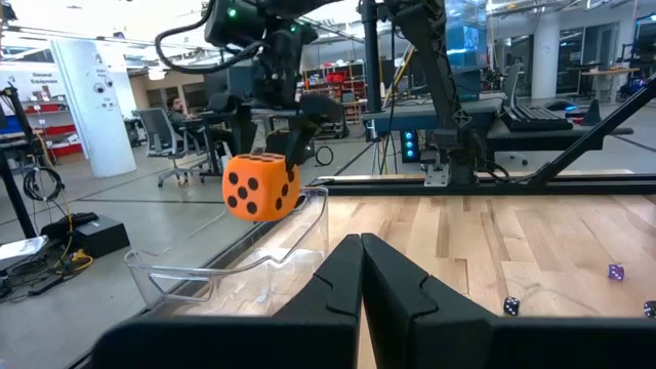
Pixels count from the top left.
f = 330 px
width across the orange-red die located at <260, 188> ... 10.4 cm.
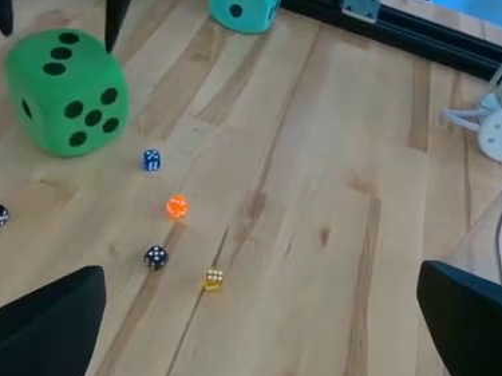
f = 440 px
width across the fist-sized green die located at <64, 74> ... 9.5 cm.
